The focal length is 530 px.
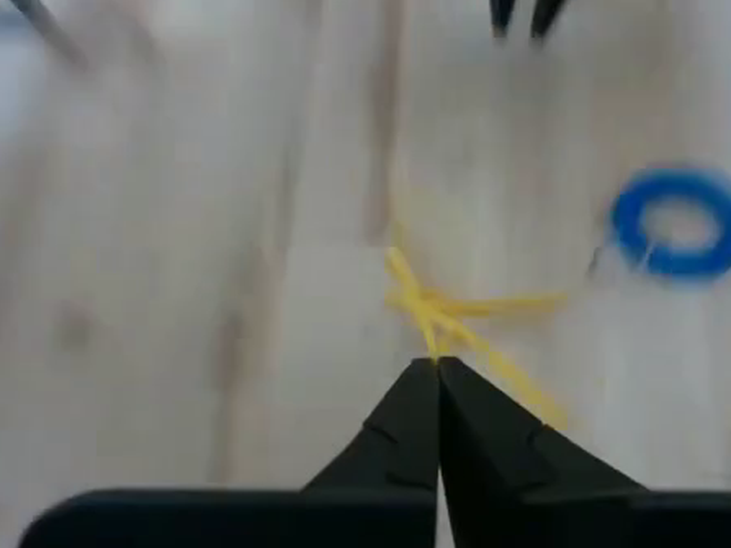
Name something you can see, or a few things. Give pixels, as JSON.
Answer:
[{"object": "thin yellow rubber band", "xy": [437, 313]}]

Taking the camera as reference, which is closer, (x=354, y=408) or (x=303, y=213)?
(x=354, y=408)

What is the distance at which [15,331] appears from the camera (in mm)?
212

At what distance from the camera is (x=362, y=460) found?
64 mm

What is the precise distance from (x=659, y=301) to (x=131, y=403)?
0.667 feet

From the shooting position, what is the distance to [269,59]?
25.1 centimetres

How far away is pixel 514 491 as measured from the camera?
59 mm

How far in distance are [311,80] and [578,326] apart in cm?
15.8

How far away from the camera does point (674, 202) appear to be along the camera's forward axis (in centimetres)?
21.1

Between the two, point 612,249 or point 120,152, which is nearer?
point 612,249

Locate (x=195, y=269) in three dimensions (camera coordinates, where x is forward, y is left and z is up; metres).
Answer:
(0.216, 0.068, 0.002)

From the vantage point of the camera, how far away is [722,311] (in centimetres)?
19.5

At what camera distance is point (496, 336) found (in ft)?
0.649

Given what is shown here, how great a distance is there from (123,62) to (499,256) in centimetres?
19.7

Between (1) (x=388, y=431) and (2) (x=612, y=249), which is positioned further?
(2) (x=612, y=249)

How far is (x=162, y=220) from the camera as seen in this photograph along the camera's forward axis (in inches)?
8.85

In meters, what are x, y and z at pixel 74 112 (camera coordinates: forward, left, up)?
(0.248, 0.133, 0.074)

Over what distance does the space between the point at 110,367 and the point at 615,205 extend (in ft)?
0.687
